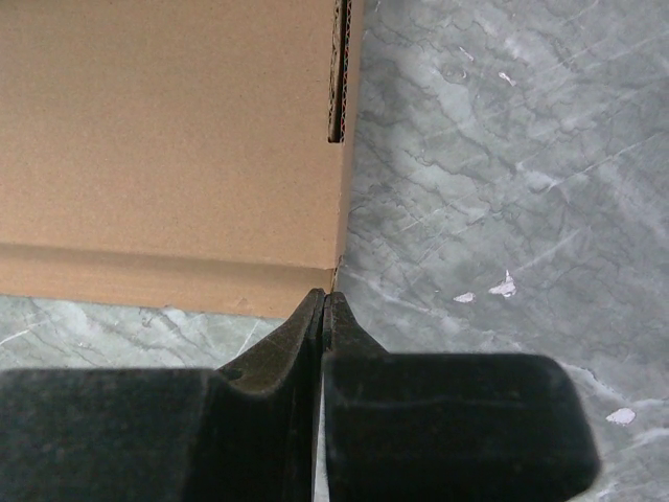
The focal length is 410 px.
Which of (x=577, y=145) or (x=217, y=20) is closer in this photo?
(x=217, y=20)

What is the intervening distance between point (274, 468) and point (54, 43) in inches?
5.57

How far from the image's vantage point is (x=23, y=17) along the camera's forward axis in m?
0.13

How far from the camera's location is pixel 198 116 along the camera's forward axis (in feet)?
0.42

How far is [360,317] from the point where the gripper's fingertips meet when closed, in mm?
27

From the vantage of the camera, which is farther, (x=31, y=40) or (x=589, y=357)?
(x=589, y=357)

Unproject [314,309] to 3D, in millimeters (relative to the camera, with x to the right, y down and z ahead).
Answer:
(-9, 19, 126)

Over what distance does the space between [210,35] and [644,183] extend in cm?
16.0

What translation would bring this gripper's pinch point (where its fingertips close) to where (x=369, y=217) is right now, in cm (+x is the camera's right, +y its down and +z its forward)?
(1.4, -2.9, 1.3)

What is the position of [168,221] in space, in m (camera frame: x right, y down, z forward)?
(-0.057, -0.009, 0.135)

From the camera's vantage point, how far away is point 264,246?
13.5 cm

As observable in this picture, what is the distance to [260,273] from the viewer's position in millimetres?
165

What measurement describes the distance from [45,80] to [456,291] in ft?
0.53

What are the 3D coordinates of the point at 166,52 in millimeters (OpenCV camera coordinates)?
(-54, -60, 125)

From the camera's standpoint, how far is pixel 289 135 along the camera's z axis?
127mm

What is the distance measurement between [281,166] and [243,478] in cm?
9.7

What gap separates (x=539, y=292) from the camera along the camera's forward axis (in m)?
0.16

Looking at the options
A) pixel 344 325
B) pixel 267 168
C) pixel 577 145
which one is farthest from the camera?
pixel 577 145

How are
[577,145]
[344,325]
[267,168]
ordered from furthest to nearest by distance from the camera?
1. [577,145]
2. [267,168]
3. [344,325]

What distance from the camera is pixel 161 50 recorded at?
12.5 centimetres

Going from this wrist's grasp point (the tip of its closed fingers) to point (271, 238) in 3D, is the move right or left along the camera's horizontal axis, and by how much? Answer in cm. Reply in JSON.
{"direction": "left", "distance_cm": 2.0}

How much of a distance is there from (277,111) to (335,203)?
3.3 cm

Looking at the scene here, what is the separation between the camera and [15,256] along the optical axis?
0.17 metres

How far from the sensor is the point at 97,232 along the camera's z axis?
13.8cm

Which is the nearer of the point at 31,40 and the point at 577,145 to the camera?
the point at 31,40

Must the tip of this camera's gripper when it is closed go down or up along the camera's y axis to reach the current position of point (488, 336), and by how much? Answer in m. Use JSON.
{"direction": "down", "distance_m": 0.020}

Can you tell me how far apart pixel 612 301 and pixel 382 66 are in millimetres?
128
